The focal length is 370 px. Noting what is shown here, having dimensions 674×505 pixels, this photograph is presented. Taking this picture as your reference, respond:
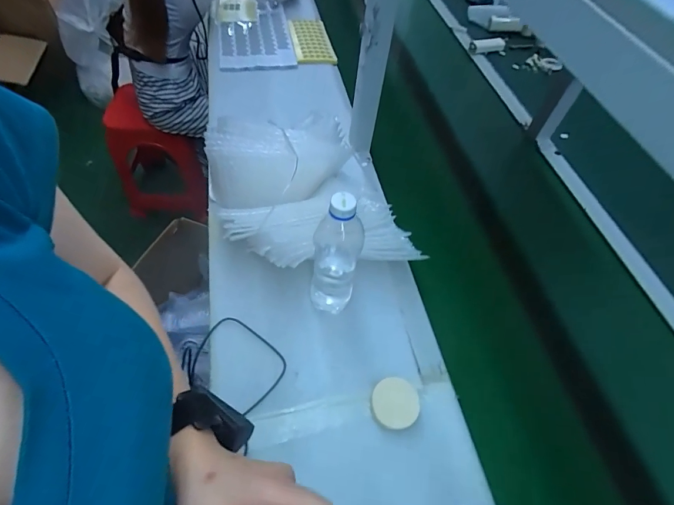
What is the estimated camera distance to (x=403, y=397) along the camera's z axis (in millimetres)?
495

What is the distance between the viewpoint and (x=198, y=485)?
0.25m

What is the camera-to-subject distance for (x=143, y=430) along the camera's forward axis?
185 mm

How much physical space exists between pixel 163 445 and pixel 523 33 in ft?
4.72

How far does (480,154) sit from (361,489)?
934 millimetres

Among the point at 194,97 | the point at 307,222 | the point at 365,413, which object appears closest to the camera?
the point at 365,413

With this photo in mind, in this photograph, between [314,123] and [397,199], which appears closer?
[314,123]

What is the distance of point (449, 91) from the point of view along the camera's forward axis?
1.13m

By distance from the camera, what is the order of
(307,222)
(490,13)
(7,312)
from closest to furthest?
(7,312), (307,222), (490,13)

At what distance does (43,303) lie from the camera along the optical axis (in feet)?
0.52

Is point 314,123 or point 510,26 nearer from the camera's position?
point 314,123

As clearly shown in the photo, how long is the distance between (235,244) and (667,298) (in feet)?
2.63

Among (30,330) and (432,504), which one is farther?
(432,504)

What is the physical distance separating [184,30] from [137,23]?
0.529 ft

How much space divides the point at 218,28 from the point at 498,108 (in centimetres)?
81.2

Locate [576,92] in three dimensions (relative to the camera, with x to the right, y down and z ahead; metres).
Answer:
(0.494, -0.330, 0.763)

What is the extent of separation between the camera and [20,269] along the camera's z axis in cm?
16.0

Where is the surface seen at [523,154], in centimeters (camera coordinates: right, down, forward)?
(46.0, -24.1, 91.3)

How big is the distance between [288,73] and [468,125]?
54.3cm

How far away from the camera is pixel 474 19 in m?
1.19

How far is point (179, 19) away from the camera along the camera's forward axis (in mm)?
1030

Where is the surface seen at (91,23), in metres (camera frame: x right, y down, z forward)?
(-1.112, -1.038, 1.679)

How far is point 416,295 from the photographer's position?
0.60m
